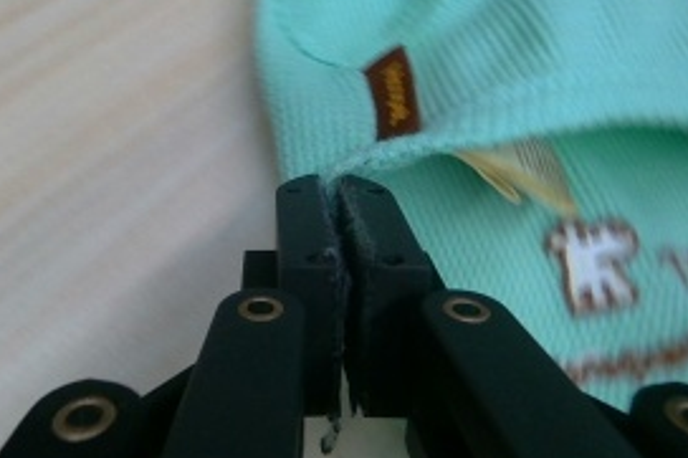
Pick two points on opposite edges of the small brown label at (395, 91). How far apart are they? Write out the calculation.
True size ≈ 1.1 cm
Endpoints: (372, 97), (414, 88)
Size in pixels = √((414 - 372)² + (97 - 88)²) = 43 px
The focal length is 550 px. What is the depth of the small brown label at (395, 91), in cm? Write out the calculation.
Depth = focal length · true size / size in pixels = 550 · 1.1 / 43 = 14.1 cm
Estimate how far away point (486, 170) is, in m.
0.118
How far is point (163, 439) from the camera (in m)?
0.062
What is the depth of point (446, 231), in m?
0.128
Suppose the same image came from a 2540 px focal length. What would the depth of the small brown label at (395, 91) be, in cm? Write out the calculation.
Depth = focal length · true size / size in pixels = 2540 · 1.1 / 43 = 65.0 cm
